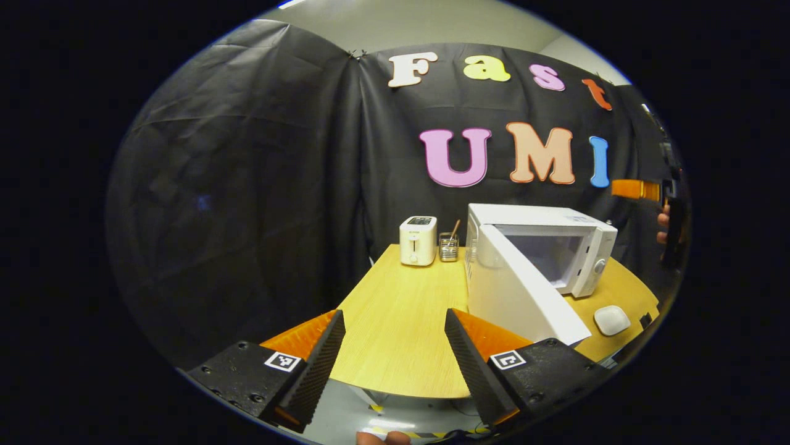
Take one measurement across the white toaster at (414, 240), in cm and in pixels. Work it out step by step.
Physical span ≈ 12.4 cm
Edges: (399, 240), (436, 241)
Span in the image = √((436 − 399)² + (241 − 240)²) = 37 px
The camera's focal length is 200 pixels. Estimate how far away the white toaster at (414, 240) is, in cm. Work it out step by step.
Distance from the camera = focal length × physical span / span in the image = 200 × 12.4 / 37 = 67.0 cm
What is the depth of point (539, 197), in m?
0.678
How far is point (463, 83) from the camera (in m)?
0.645
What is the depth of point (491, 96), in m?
0.624
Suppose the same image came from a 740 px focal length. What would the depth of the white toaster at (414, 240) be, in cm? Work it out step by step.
Distance from the camera = focal length × physical span / span in the image = 740 × 12.4 / 37 = 248.0 cm
